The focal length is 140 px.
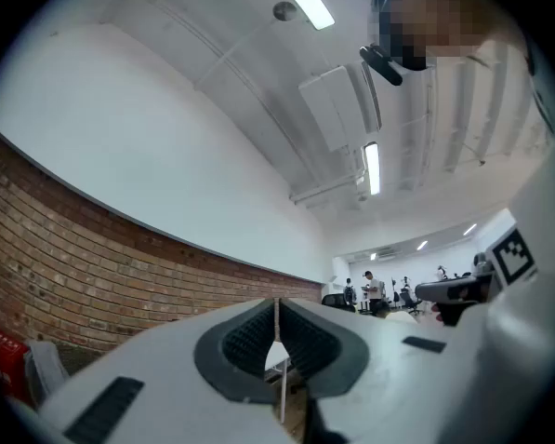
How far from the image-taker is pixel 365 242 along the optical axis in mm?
3114

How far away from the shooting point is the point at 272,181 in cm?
213.0

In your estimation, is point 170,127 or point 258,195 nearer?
point 170,127

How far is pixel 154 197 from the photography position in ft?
2.305

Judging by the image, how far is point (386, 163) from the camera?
87.40 inches

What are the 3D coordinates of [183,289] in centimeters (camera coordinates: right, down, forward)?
(-66.6, 47.3, 81.4)

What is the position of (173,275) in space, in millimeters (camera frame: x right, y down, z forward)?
(-717, 368, 785)

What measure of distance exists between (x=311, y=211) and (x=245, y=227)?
242.3 centimetres

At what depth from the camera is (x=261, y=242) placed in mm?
1506

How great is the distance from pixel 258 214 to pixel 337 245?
262.8cm

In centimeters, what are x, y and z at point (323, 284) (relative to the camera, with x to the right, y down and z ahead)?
(109.9, 148.6, 308.7)

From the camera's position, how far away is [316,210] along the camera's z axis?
3.435 metres

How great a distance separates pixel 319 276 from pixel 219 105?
3.391 m

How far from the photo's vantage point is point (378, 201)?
3171 millimetres

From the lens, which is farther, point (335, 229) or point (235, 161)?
point (335, 229)

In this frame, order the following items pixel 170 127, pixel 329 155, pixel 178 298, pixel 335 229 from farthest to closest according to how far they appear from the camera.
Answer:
1. pixel 335 229
2. pixel 329 155
3. pixel 170 127
4. pixel 178 298

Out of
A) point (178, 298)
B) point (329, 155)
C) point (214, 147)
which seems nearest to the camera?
point (178, 298)

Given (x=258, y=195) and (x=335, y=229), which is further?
(x=335, y=229)

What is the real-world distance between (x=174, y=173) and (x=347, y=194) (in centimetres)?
311.4

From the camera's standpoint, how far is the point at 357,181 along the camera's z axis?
6.687 ft

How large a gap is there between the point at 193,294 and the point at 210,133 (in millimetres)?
1518

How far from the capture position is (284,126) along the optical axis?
179.4cm

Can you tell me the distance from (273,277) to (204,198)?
1.264 meters
